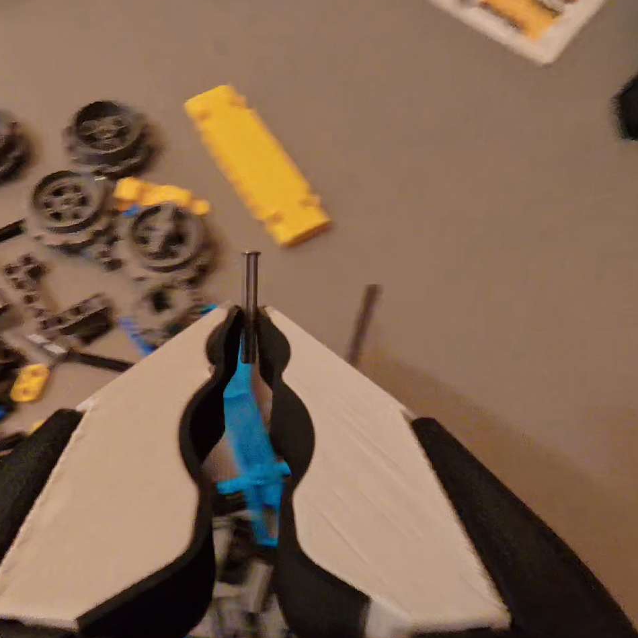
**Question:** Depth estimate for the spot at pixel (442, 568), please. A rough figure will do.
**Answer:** 7 centimetres

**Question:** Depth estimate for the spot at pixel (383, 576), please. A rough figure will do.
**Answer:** 7 centimetres

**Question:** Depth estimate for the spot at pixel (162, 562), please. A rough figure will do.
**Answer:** 6 centimetres

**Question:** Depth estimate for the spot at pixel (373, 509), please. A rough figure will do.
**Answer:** 8 centimetres

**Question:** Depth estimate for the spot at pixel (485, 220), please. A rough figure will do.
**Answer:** 27 centimetres

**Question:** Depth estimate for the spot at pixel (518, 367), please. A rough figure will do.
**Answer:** 24 centimetres

